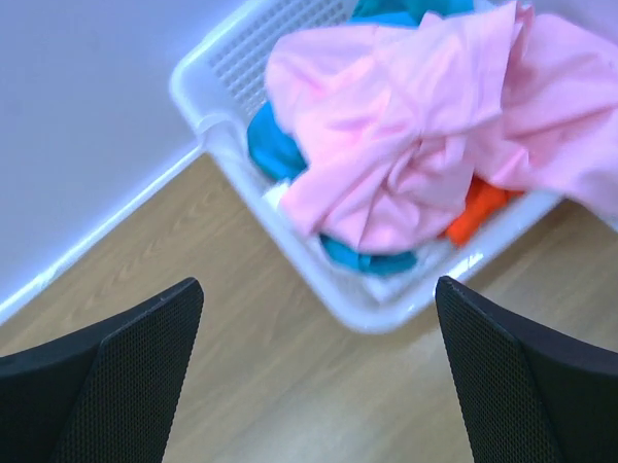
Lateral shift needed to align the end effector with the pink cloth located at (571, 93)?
Right: 18.4 centimetres

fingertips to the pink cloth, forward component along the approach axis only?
18.7 centimetres

